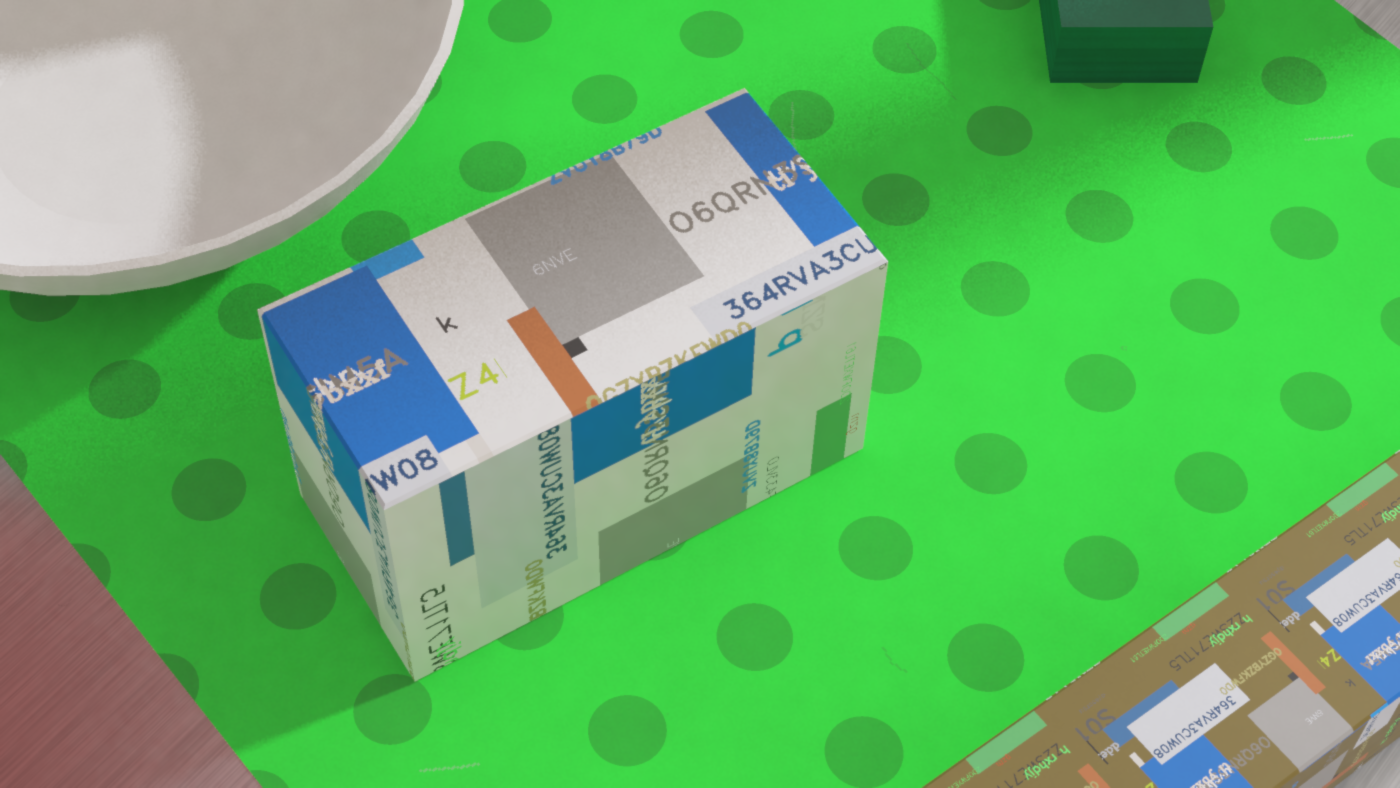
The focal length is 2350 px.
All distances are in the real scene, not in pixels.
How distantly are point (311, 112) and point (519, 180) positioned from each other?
0.060 meters

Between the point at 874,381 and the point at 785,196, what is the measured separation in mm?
82

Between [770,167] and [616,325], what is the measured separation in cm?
5.7

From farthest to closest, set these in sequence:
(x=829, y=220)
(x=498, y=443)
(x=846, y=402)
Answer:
(x=846, y=402) > (x=829, y=220) > (x=498, y=443)

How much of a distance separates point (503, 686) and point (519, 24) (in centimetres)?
21.0

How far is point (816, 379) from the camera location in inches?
21.56

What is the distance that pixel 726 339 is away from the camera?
1.680 feet

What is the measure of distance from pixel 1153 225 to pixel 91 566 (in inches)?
11.39

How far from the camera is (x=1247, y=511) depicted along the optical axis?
58.0cm

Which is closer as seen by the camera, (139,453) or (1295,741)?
(1295,741)

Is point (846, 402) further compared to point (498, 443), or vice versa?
point (846, 402)

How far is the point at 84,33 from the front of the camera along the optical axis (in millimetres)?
658

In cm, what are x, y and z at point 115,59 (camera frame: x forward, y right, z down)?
(65.3, -16.2, -9.3)

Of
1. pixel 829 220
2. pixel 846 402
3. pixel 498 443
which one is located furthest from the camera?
pixel 846 402

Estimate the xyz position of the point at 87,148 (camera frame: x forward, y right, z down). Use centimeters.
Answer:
(63.5, -16.5, -6.6)

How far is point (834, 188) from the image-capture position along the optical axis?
2.088ft

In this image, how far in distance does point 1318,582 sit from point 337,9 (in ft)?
1.014

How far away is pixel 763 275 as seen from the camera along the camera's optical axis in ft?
1.710

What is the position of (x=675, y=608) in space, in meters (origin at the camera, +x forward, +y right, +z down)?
(0.562, -0.006, 0.051)

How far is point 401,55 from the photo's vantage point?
2.058ft

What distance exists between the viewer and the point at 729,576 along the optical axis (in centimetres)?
56.8

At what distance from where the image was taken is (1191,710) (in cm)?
50.8

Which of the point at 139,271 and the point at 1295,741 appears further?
the point at 139,271
